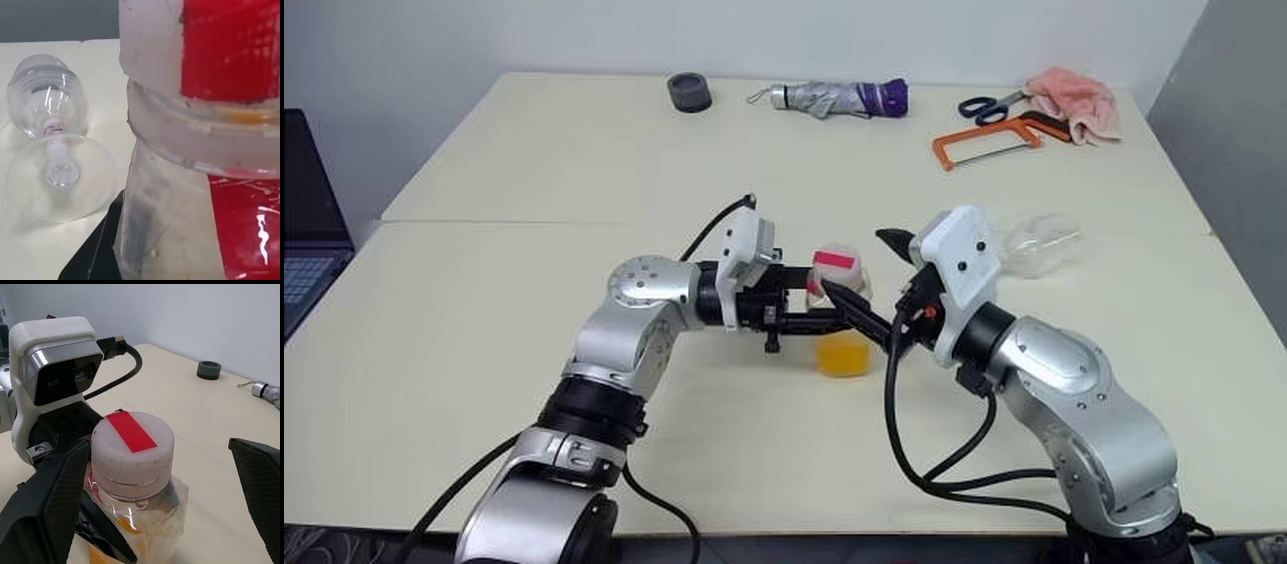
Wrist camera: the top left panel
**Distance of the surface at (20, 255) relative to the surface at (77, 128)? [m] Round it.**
0.14 m

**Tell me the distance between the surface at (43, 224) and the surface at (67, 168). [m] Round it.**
0.06 m

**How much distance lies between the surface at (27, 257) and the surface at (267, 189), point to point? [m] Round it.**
0.24 m

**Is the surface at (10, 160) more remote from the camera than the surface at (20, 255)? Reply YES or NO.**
YES

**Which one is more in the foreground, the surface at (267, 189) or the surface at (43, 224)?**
the surface at (267, 189)

